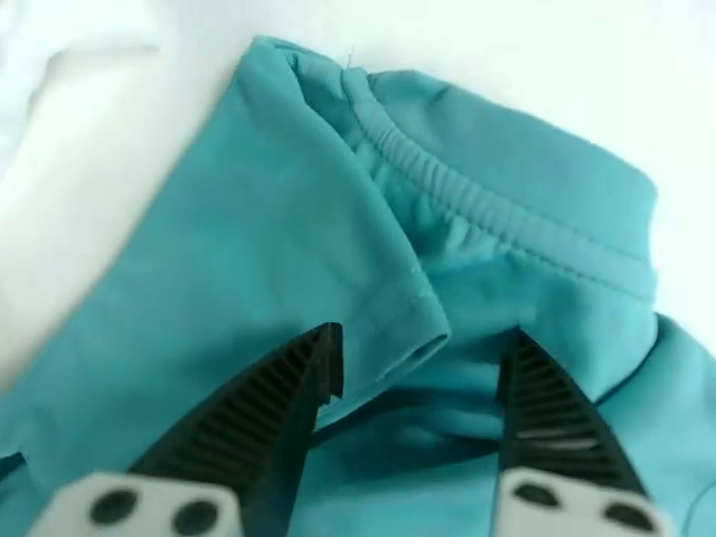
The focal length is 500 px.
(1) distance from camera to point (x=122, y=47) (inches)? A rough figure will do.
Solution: It's 7 in away.
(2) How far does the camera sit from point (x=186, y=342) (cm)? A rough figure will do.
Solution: Depth: 16 cm.
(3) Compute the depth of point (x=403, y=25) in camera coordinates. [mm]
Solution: Approximately 175 mm.
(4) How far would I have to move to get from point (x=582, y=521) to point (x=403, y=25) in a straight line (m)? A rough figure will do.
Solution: approx 0.16 m
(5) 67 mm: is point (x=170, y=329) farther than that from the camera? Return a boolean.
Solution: True
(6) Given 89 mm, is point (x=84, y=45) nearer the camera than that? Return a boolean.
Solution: False
